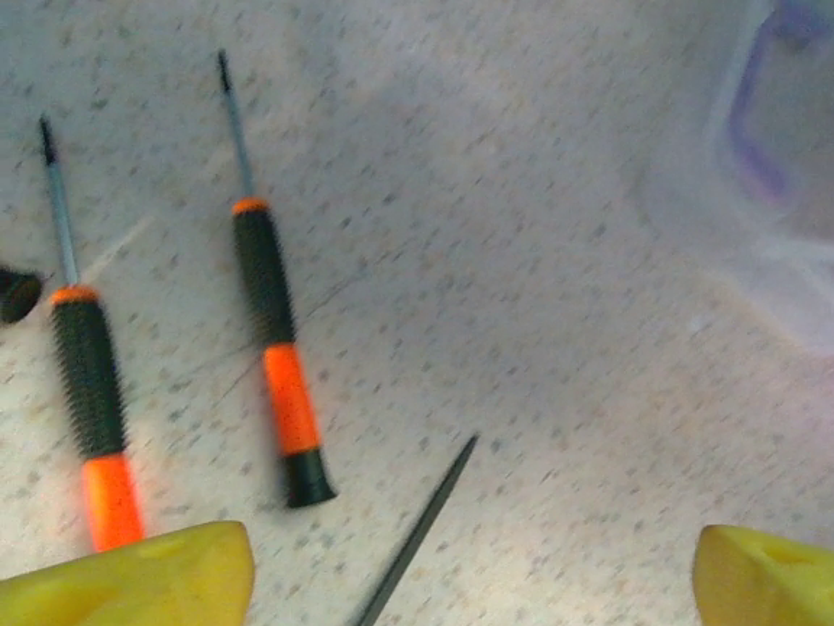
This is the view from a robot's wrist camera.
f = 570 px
**If the purple handle were knocked straight sideways toward the farther of the photo's left and right edges, which edge would it head for, right or left?**
left

**Suppose the purple handle stays put and the gripper edges left from the camera's view. Does the gap between them shrink?**
no

